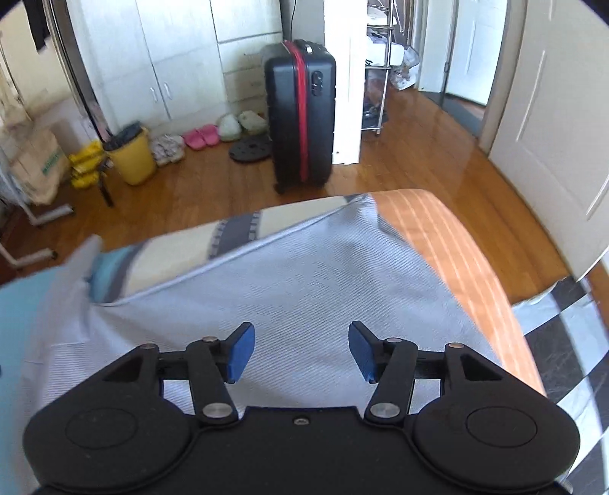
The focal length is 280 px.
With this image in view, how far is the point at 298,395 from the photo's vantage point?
0.744 feet

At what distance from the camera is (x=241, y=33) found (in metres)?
1.035

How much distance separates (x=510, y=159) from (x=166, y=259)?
56.76 inches

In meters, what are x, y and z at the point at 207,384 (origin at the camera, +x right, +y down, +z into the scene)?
(-0.024, 0.031, 0.066)

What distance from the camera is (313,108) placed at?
0.739m

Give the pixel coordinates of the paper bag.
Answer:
(35,162)

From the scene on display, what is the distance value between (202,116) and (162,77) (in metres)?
0.332

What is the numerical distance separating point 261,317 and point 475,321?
0.747ft

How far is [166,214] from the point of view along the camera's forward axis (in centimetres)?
103.6

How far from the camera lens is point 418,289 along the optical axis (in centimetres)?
26.9

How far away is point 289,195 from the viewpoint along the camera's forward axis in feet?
3.422

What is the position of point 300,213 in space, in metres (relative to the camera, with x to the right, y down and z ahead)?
(0.001, -0.067, 0.360)

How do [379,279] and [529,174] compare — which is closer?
[379,279]

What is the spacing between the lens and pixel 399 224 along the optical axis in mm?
344

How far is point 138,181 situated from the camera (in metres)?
1.163

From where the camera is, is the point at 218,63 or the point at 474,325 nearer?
the point at 474,325

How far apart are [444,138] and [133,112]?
1.677 metres

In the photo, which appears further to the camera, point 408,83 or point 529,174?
point 408,83
